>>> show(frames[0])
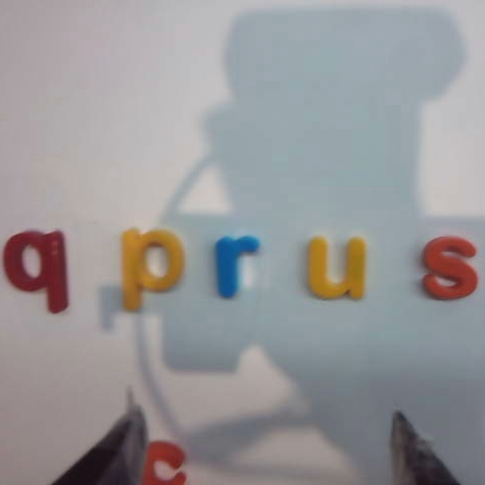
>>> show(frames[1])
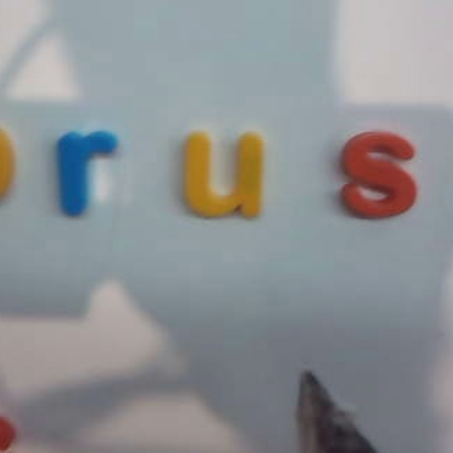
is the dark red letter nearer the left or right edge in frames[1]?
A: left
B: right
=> B
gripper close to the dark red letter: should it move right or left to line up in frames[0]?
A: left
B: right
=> B
